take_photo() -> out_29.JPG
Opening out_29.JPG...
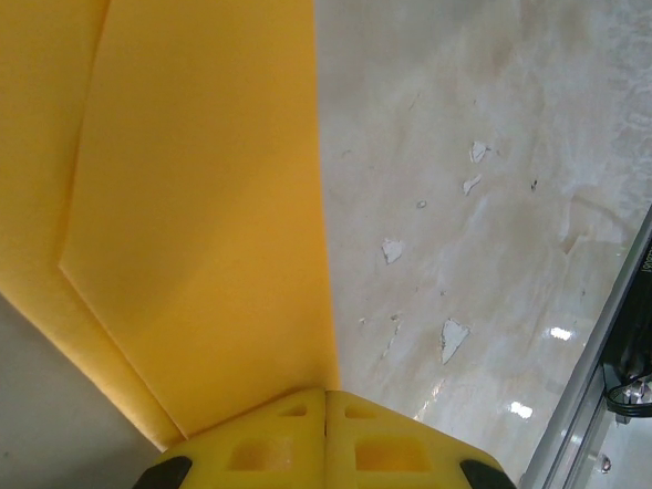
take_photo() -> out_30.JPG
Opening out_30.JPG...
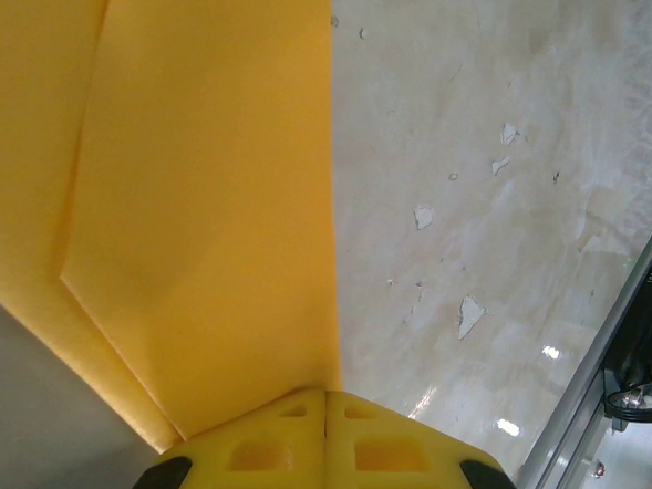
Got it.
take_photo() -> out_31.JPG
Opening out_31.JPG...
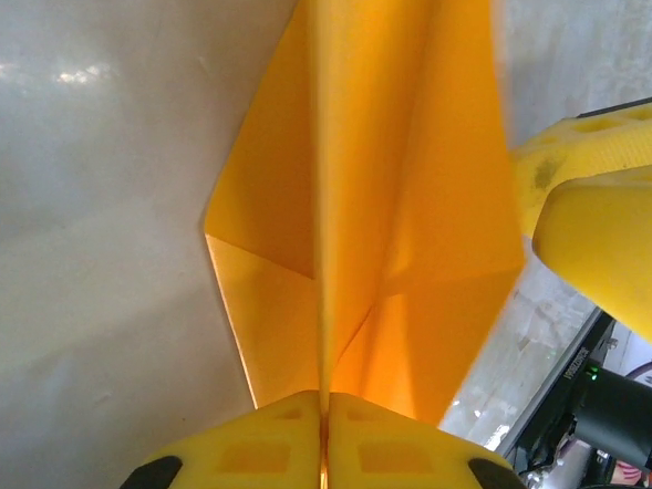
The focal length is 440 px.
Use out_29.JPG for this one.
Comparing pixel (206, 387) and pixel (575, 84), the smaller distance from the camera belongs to pixel (206, 387).
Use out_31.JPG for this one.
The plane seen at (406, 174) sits 98 mm from the camera.
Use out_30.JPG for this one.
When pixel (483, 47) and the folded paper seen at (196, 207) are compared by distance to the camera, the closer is the folded paper seen at (196, 207).
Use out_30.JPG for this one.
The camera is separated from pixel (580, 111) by 170 mm.
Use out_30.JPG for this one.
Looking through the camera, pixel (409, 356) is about 116 mm away.
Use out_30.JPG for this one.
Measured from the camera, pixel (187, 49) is 61 mm away.
